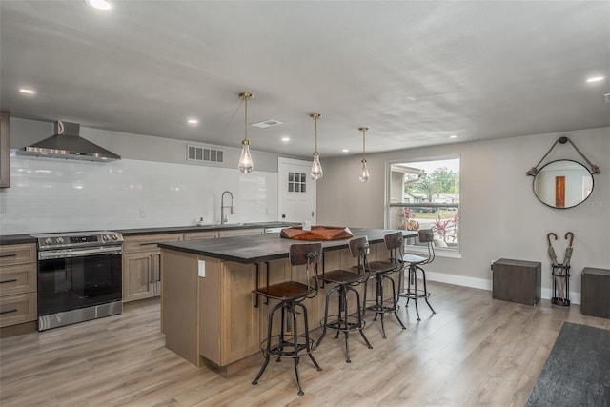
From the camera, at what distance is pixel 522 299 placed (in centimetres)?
459

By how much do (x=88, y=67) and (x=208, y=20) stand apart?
125 cm

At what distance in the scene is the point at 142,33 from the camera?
2.03 m

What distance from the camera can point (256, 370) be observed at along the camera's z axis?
109 inches

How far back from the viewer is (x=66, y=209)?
436 cm

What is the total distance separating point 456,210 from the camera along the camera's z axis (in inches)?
230

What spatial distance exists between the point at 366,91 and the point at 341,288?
180cm

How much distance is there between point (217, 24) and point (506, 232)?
5.05 m

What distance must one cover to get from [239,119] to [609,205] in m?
4.80

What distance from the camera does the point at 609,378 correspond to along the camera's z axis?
1.81 metres

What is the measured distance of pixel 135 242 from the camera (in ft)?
14.6

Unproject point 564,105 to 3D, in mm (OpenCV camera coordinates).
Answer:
(2600, -983, 3447)

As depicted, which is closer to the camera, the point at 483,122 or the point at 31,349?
the point at 31,349

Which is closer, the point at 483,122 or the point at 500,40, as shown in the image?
the point at 500,40

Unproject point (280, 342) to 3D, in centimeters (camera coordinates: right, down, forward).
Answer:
(-20, 117, 290)

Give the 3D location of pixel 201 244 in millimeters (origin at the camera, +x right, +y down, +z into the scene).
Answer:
(-933, 370, 3105)

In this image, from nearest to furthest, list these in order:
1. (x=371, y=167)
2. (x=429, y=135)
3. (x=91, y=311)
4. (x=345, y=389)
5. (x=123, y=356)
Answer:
(x=345, y=389)
(x=123, y=356)
(x=91, y=311)
(x=429, y=135)
(x=371, y=167)

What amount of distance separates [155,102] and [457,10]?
110 inches

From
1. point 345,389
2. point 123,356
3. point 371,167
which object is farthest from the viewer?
point 371,167

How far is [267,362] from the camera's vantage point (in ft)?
8.51

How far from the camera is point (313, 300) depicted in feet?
11.5

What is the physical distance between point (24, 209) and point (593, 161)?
7.14 meters

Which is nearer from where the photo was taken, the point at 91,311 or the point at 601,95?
the point at 601,95
